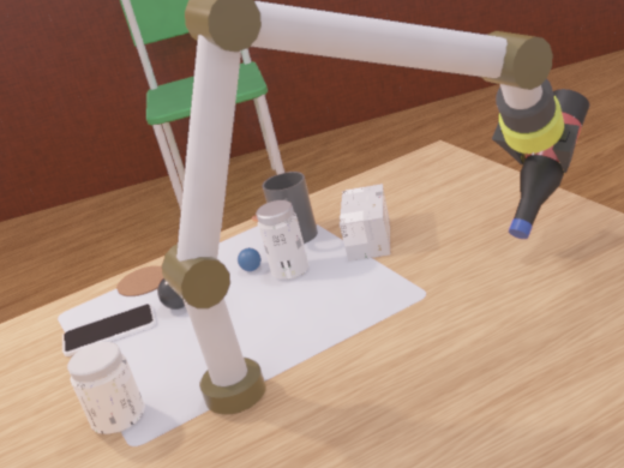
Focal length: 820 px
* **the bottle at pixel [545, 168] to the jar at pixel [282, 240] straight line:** 0.4 m
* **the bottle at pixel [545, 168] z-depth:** 1.2 m
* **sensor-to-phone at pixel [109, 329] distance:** 1.3 m
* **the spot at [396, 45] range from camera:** 0.9 m
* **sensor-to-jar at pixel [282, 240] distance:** 1.3 m
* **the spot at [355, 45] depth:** 0.9 m
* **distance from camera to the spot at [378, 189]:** 1.4 m
